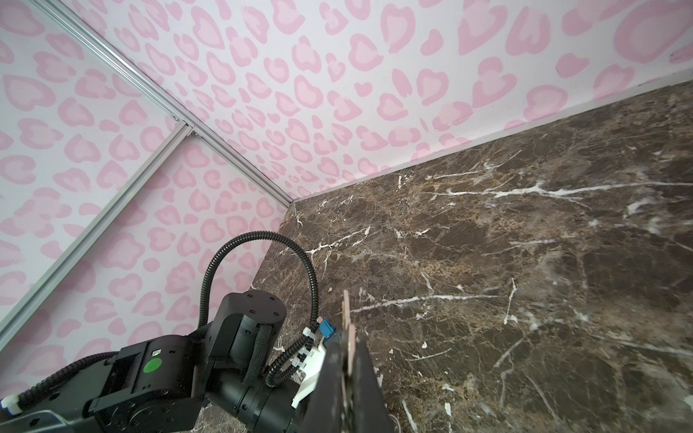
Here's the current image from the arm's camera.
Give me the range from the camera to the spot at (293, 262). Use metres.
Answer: 0.668 metres
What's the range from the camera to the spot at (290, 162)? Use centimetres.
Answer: 77.2 centimetres
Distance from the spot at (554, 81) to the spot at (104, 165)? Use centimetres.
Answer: 96.1 centimetres
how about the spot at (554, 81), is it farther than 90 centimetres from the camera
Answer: no
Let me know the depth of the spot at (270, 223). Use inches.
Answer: 36.0 inches
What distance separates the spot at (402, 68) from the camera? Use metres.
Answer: 0.439 metres
